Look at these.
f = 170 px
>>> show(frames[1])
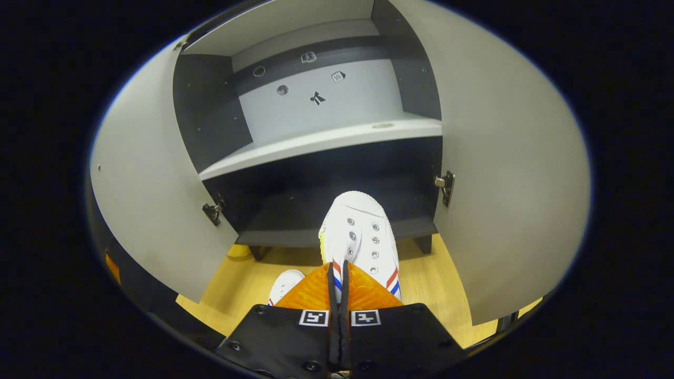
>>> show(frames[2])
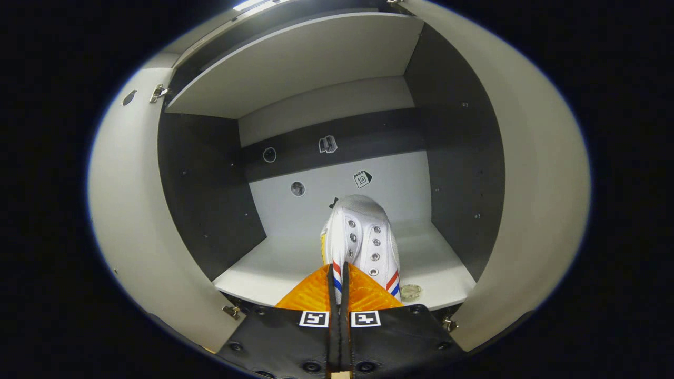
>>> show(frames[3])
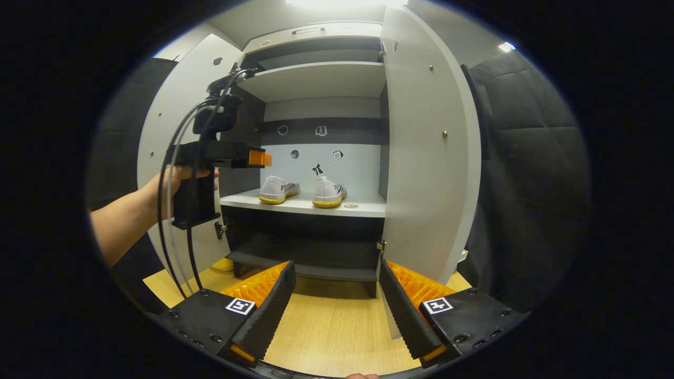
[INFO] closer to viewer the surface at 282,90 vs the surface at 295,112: The surface at 282,90
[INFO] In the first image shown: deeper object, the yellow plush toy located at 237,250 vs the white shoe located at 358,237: The yellow plush toy
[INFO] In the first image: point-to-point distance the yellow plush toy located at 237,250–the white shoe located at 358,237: 40cm
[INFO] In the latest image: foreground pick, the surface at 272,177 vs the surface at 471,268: The surface at 272,177
